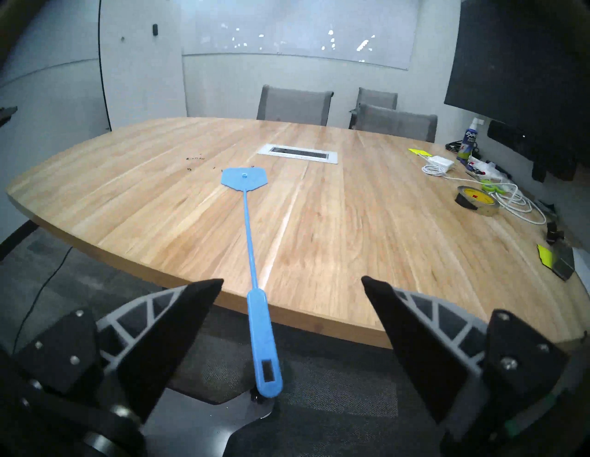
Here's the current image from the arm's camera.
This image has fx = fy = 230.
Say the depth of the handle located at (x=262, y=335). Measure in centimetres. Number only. 20.9
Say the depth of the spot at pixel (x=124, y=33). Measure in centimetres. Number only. 157.7
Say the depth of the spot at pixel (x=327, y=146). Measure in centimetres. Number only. 83.0
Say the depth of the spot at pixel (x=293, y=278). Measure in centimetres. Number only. 28.0
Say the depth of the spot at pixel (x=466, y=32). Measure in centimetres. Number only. 88.8
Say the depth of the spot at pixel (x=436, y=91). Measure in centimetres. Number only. 235.2
